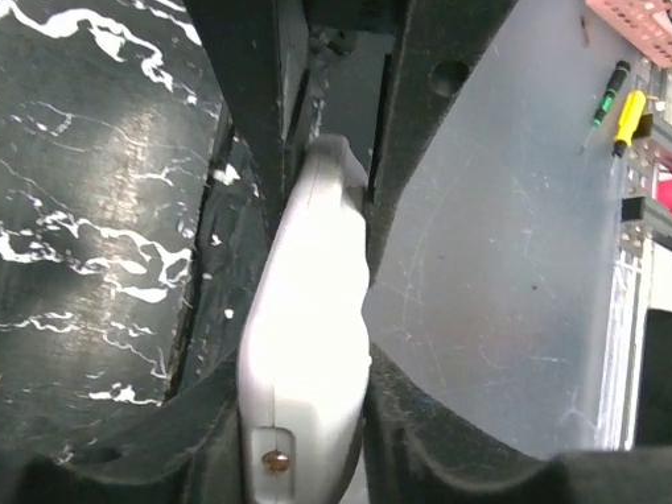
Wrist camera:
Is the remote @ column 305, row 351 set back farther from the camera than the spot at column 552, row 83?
nope
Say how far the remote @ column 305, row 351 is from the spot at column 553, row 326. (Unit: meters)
0.564m
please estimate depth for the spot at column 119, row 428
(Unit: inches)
3.3in
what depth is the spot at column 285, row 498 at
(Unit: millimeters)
108mm
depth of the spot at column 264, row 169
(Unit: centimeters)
14.9cm
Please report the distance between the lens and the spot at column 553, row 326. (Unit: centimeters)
61.2cm
